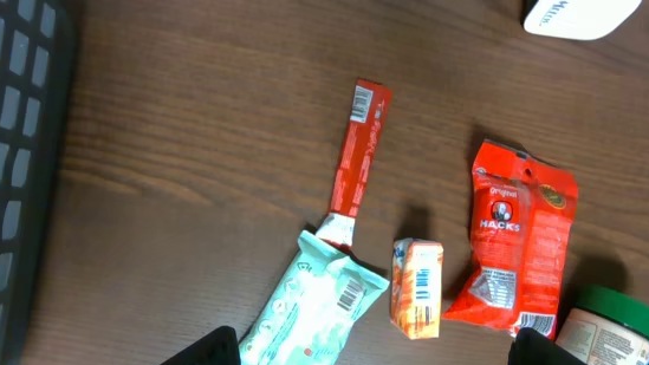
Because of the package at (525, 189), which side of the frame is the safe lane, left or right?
Left.
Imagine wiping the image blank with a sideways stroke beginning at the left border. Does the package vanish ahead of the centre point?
No.
